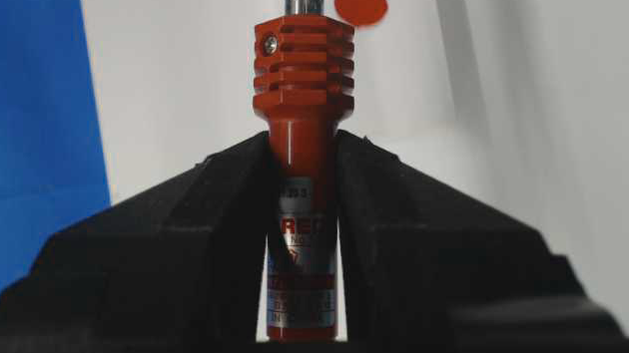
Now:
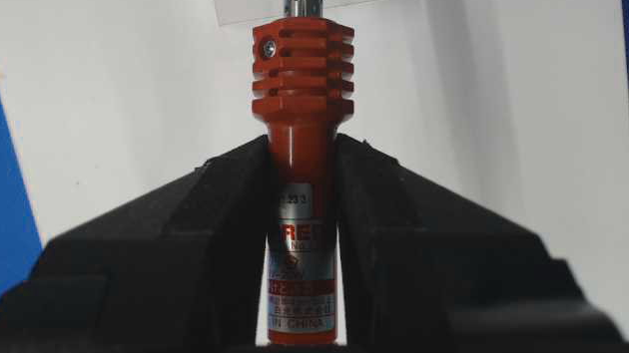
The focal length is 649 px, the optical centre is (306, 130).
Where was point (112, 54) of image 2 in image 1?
hidden
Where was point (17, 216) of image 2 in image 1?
hidden
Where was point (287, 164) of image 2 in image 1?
moved
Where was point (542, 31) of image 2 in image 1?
[608, 157]
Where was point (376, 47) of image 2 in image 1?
[452, 170]
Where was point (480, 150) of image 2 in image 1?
hidden
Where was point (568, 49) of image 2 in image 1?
out of view
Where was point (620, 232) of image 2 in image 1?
out of view
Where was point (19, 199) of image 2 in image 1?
hidden
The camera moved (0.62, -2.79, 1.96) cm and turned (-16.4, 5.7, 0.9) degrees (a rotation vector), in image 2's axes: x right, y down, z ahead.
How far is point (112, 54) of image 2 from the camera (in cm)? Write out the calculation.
In image 1: hidden, so can't triangulate
Depth by eye ~ 23.0 cm
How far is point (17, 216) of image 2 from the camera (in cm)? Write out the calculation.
In image 1: hidden, so can't triangulate
Depth by eye ~ 25.0 cm
